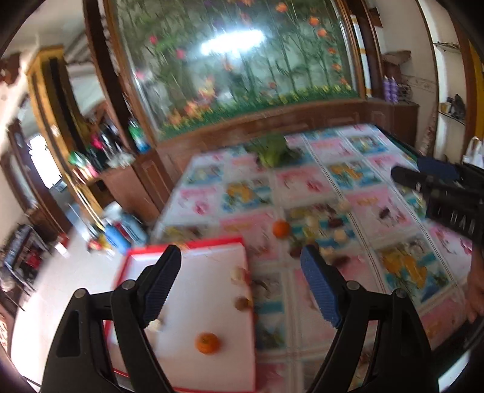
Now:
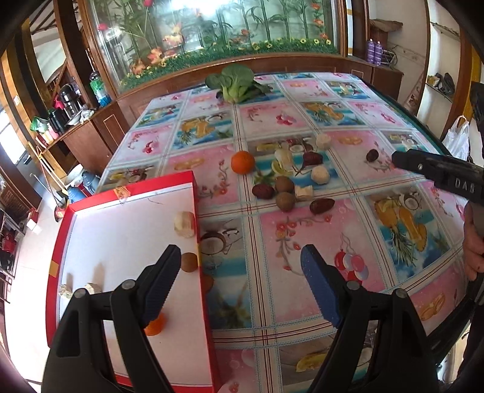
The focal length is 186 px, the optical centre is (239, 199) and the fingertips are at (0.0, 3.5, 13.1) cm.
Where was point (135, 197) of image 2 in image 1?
[193, 253]
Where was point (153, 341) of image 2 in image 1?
[209, 359]
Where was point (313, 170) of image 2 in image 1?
[335, 232]
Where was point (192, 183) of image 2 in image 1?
[244, 246]
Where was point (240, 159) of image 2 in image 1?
[280, 227]
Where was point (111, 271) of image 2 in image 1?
[175, 309]
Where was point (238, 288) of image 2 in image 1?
[276, 321]
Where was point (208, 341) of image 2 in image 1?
[254, 358]
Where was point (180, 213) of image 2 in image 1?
[235, 268]
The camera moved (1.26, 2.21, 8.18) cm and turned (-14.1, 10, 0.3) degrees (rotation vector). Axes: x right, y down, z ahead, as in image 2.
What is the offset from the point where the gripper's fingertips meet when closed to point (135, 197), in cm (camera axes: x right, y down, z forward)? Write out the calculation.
Match in image 1: (193, 253)
Lens distortion: too large to triangulate
Depth ≈ 25.3 cm
Right of the camera ≈ -16.1 cm
Down from the camera ≈ -0.2 cm
Offset = (right, down, depth) - fingertips = (-16.1, -0.2, 25.3) - (0.0, 3.5, 13.1) = (-16.1, -3.7, 12.2) cm
Would the fingertips close on that exact spot? no
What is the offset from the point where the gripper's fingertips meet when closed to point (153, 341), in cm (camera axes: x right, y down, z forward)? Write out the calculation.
Match in image 1: (209, 359)
Lens distortion: too large to triangulate
Depth ≈ 13.1 cm
Right of the camera ≈ -8.7 cm
Down from the camera ≈ 14.3 cm
Offset = (right, down, depth) - fingertips = (-8.7, 14.3, 13.1) - (0.0, 3.5, 13.1) = (-8.7, 10.8, 0.0) cm
Would the fingertips close on that exact spot? no
